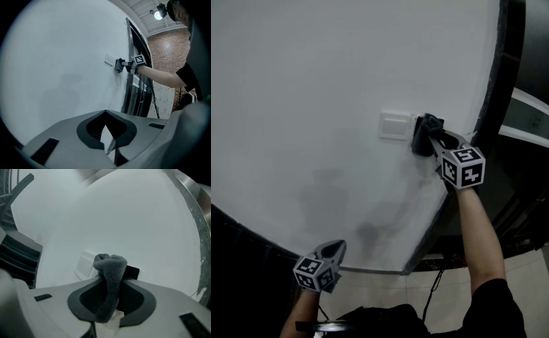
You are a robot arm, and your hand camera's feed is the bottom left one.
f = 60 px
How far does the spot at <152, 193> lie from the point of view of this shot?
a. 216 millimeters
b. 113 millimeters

b

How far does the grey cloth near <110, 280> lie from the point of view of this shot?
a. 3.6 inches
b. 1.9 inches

a

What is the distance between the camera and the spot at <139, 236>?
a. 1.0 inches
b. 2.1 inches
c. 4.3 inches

c

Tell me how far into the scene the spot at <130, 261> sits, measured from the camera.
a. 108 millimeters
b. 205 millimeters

a

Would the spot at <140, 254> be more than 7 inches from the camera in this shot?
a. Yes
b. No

b

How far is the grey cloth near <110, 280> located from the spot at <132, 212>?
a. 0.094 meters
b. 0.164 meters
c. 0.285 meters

b

